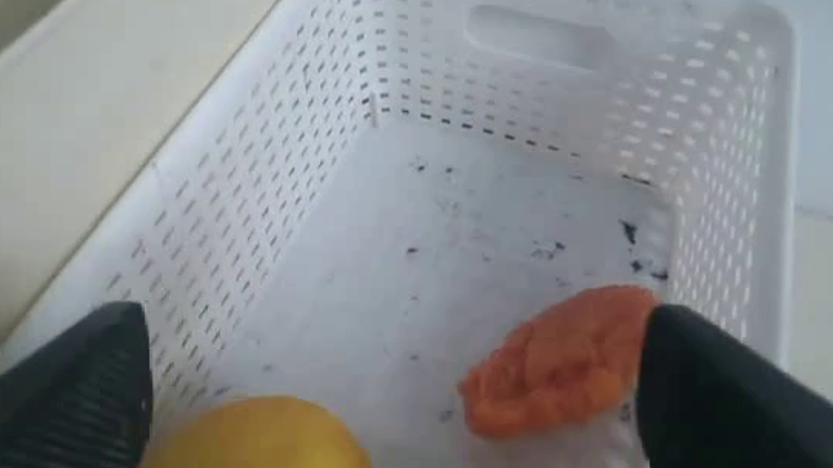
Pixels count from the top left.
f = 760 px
**Question:** how far is the white basket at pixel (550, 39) away from the gripper tips
In cm, please.
**Answer:** Approximately 16.5 centimeters.

